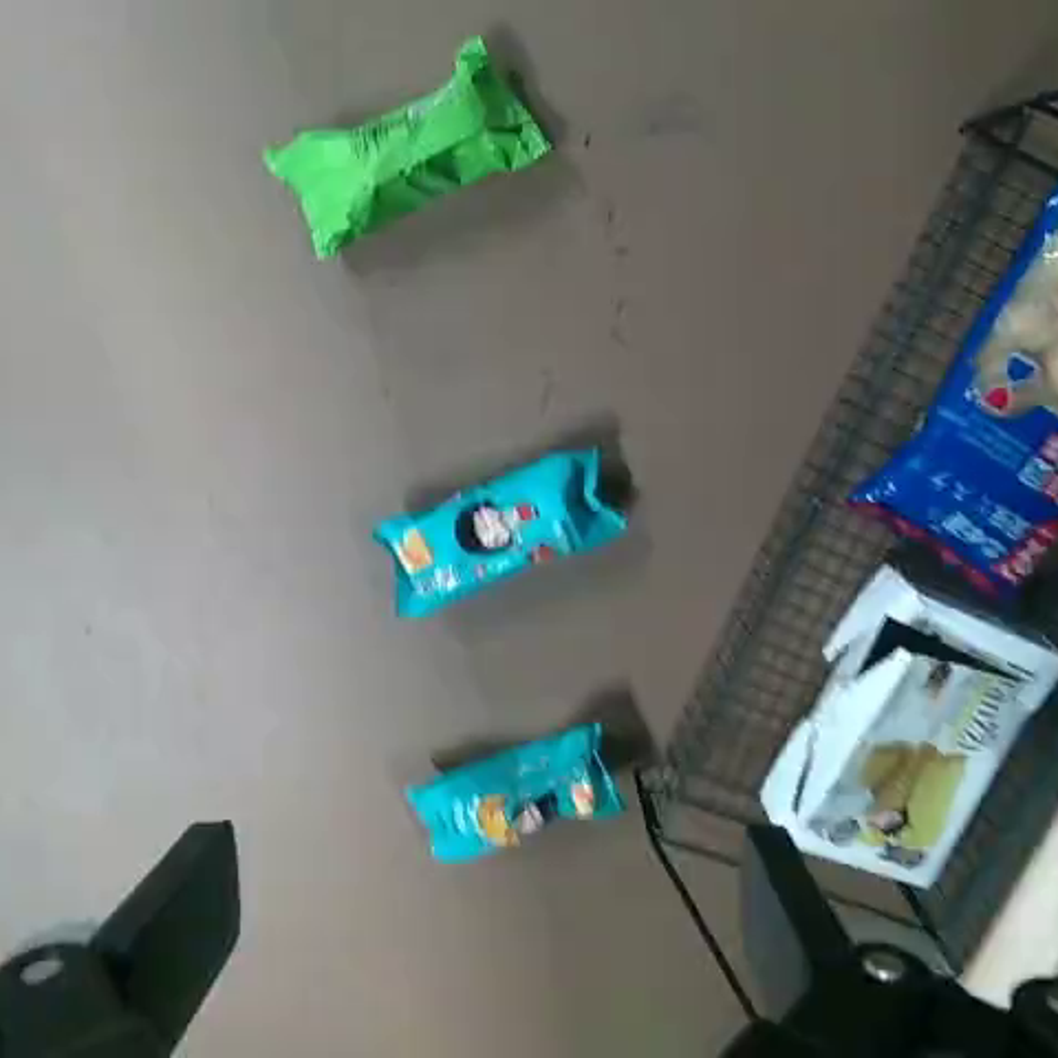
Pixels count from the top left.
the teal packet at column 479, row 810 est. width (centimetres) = 4.9
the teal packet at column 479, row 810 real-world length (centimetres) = 10.9
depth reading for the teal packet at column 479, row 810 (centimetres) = 47.6
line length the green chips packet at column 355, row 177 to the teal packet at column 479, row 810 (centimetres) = 33.4
